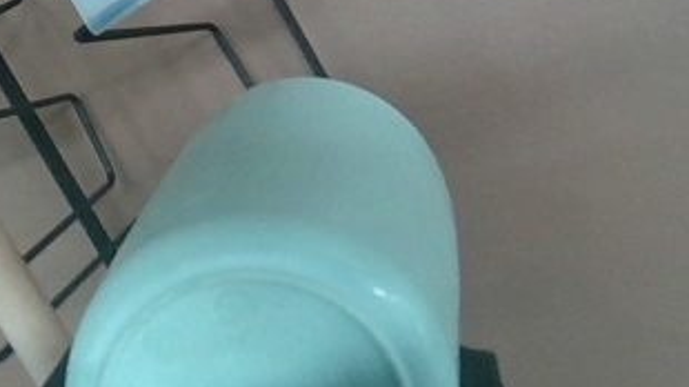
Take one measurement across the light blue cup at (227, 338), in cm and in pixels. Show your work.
Real span ~ 5.5 cm
Edges: (76, 338), (456, 338)
Span in the image = 456 - 76 = 380 px
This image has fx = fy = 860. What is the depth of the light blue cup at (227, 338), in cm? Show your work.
Distance from the camera = focal length * real span / span in the image = 860 * 5.5 / 380 = 12.4 cm
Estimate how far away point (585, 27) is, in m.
0.360
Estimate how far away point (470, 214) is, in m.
0.382
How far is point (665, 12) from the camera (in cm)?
35.5
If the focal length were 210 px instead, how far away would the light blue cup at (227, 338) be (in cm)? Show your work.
Distance from the camera = focal length * real span / span in the image = 210 * 5.5 / 380 = 3.0 cm
